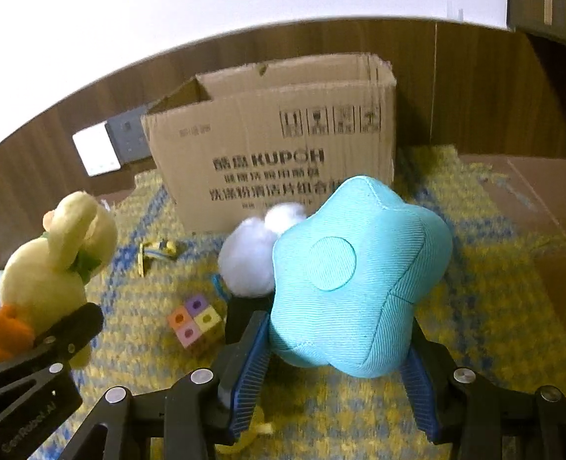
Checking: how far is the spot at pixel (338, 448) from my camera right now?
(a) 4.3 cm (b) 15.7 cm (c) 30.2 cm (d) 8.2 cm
(b) 15.7 cm
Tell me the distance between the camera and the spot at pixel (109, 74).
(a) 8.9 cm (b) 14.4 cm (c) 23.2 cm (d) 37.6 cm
(d) 37.6 cm
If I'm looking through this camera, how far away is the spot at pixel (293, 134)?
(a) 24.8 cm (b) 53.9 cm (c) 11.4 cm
(a) 24.8 cm
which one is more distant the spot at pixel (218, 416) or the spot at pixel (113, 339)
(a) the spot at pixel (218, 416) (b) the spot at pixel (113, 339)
(b) the spot at pixel (113, 339)
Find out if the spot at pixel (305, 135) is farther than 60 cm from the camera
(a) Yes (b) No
(b) No
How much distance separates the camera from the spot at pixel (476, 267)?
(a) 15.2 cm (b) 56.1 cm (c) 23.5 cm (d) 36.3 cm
(c) 23.5 cm
